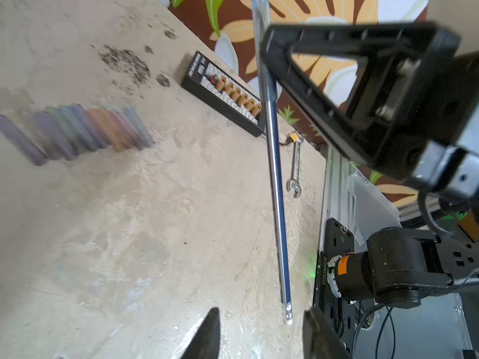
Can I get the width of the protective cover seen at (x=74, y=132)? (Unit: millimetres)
54
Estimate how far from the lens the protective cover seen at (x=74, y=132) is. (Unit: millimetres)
232
